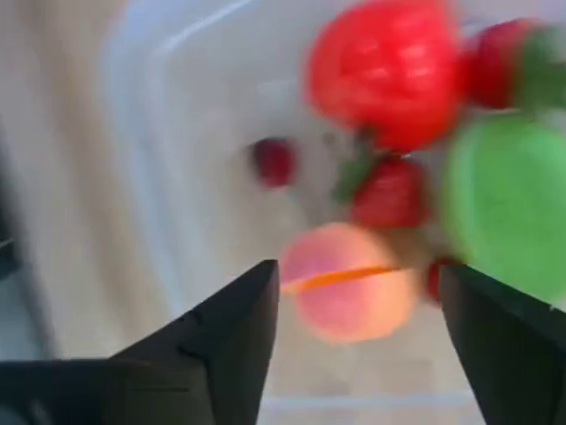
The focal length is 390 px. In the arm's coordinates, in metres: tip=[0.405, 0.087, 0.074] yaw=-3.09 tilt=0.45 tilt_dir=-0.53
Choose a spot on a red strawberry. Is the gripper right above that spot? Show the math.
Red strawberry: pixel (388, 206)
Where the gripper would land: (407, 241)
Error right in the picture ≈ -0.006 m
Error up in the picture ≈ 0.015 m
Picture right, in the arm's axes = (cos(yaw), sin(yaw)) = (cos(-3.09), sin(-3.09)) = (-0.999, -0.052)
Picture up, in the arm's axes = (-sin(yaw), cos(yaw)) = (0.052, -0.999)
Move = error right · picture right + error up · picture up = -0.006 · (-0.999, -0.052) + 0.015 · (0.052, -0.999) = (0.007, -0.015) m
Target = tip + move = (0.405, 0.087) + (0.007, -0.015) = (0.412, 0.072) m
Length of the move = √(0.007² + (-0.015)²) = 0.017 m
Lined up (within 0.02 m)? 0.017 < 0.02, so yes
